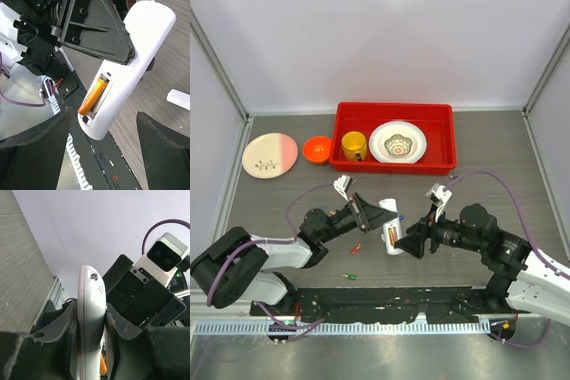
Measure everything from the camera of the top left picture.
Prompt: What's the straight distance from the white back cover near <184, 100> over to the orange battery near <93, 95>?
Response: 213 mm.

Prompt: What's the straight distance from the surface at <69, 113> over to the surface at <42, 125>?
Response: 46 mm.

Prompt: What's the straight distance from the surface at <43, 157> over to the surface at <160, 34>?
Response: 118 mm.

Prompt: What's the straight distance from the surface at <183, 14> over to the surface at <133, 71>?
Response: 323 mm.

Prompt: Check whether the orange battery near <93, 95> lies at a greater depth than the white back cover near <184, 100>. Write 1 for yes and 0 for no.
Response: 0

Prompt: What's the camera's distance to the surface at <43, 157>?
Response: 88 mm.

